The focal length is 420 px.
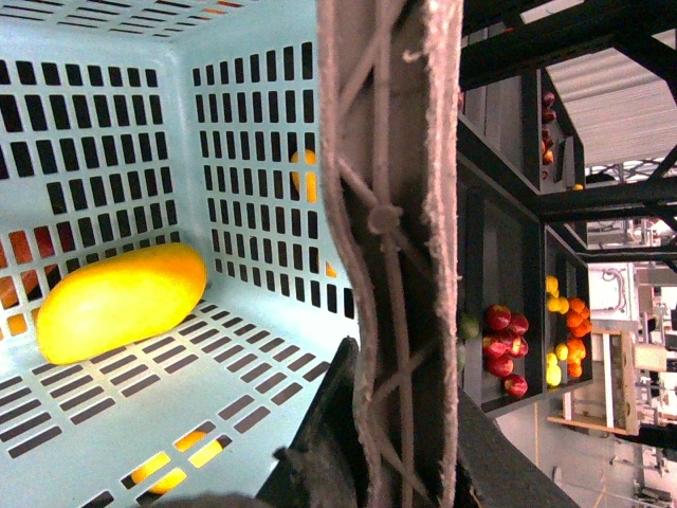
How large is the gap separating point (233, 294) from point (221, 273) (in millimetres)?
22

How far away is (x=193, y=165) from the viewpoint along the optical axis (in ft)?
1.096

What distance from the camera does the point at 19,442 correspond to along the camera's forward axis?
0.223 meters

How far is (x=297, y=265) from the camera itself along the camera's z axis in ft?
1.015

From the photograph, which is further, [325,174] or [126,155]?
[126,155]

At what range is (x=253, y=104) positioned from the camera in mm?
284

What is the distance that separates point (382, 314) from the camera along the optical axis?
7.3 centimetres

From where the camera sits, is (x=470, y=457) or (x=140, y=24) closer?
(x=470, y=457)

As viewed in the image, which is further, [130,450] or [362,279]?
[130,450]

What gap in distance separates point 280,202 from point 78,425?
0.181 meters

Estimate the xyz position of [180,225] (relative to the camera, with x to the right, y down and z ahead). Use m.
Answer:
(-0.128, -0.027, 0.342)

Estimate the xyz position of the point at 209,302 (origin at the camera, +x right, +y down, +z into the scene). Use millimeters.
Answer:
(-109, 36, 360)

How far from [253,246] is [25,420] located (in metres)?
0.176

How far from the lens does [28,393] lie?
0.837 feet

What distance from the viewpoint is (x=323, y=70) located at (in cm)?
6.4

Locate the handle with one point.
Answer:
(394, 243)

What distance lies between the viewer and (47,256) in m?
0.274

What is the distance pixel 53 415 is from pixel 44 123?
0.176 m
